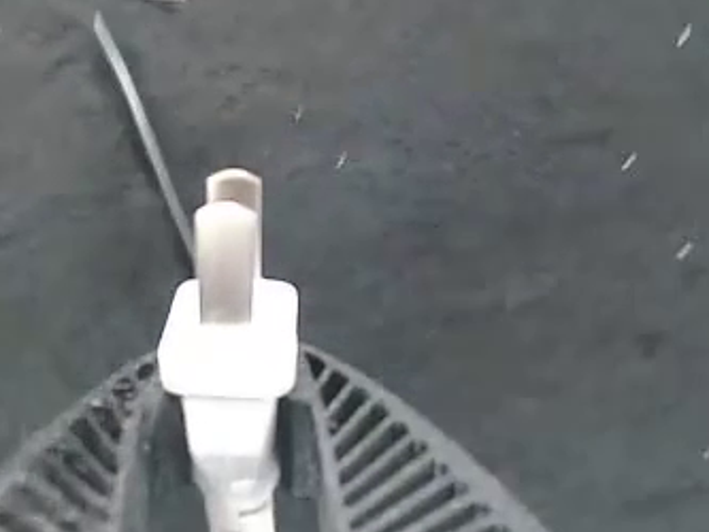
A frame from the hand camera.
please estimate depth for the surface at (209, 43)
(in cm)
Estimated at 22.6 centimeters.

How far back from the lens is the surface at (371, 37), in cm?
It's roughly 23.3 centimeters from the lens.

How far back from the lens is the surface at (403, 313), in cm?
Close to 20.2 centimeters.

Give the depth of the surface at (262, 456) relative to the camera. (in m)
I'd estimate 0.120 meters.

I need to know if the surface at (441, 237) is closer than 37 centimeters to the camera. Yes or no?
yes

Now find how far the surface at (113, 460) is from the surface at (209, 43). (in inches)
I get 5.6 inches.

